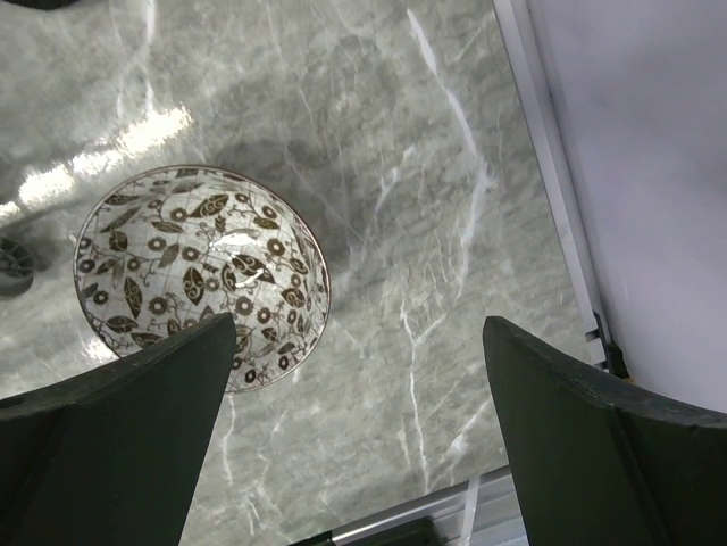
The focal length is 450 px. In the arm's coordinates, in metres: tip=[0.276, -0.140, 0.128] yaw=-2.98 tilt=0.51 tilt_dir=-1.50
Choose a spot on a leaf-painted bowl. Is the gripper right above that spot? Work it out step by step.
Leaf-painted bowl: pixel (187, 243)
Where the gripper would land: (354, 228)
Gap right in the image ≈ -0.093 m
Gap up in the image ≈ -0.003 m
Image right, in the arm's axes = (cos(yaw), sin(yaw)) = (cos(-2.98), sin(-2.98)) = (-0.987, -0.161)
Image up, in the arm's axes = (-sin(yaw), cos(yaw)) = (0.161, -0.987)
Move = gap right * image right + gap up * image up = -0.093 * (-0.987, -0.161) + (-0.003) * (0.161, -0.987) = (0.091, 0.018) m
Target = tip + move = (0.276, -0.140) + (0.091, 0.018) = (0.367, -0.122) m
Distance to move = sqrt(0.091^2 + 0.018^2) = 0.093 m
Lined up (within 0.02 m)? 0.093 >= 0.02, so no
